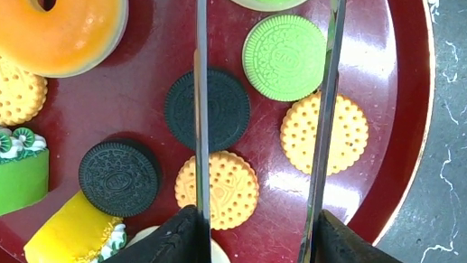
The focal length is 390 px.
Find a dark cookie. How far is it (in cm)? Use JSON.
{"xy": [119, 169], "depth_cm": 21.7}
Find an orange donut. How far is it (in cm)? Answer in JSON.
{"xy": [55, 39], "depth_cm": 17.4}
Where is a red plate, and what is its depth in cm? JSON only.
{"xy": [106, 102], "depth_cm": 21.8}
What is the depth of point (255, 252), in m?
0.25
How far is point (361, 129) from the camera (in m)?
0.21
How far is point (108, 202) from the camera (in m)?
0.22
